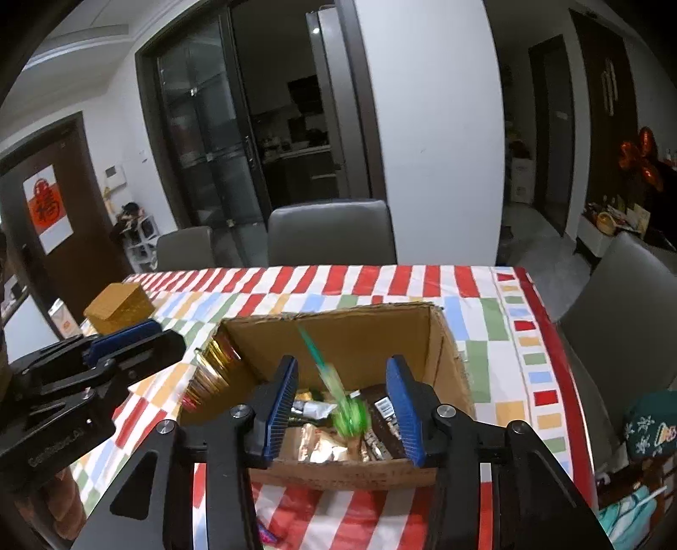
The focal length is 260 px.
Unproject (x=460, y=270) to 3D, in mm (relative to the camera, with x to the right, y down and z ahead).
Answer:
(255, -46, 523)

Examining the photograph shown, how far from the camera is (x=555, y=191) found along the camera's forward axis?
2016 millimetres

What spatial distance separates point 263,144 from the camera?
3.114 meters

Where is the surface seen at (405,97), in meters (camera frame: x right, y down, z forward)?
(0.280, -0.856, 0.889)

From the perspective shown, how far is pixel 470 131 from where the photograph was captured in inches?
35.66

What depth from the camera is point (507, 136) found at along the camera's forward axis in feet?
7.992

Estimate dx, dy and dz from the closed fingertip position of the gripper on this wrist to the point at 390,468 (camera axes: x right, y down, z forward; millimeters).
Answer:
(29, 73, 5)

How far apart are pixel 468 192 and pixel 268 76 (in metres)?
3.166

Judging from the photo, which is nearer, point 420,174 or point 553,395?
point 553,395

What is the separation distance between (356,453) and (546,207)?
11.092 feet

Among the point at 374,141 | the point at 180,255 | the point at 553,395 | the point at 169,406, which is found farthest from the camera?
the point at 374,141

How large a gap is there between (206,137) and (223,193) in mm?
423

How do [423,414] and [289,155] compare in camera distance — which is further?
[289,155]

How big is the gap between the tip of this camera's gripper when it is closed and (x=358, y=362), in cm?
17.2

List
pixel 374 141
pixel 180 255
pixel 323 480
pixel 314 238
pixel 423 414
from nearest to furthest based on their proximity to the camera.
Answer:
pixel 423 414 < pixel 323 480 < pixel 314 238 < pixel 180 255 < pixel 374 141

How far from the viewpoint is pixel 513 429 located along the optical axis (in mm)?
63

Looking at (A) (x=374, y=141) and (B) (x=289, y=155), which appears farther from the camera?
(B) (x=289, y=155)

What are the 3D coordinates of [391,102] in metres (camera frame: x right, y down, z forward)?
(0.217, -0.841, 0.924)

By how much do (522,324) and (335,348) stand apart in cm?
33.0

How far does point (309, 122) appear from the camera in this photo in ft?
9.781

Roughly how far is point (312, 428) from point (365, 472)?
0.144 metres

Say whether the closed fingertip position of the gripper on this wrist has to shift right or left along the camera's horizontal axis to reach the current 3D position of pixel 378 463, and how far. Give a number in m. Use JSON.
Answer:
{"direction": "right", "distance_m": 0.021}

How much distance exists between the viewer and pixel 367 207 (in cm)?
66.2

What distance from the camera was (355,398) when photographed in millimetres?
301

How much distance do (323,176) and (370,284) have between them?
118.52 inches

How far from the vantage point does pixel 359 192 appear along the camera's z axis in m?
1.411

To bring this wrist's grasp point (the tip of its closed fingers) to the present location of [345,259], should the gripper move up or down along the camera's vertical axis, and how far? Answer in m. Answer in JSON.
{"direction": "up", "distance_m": 0.125}
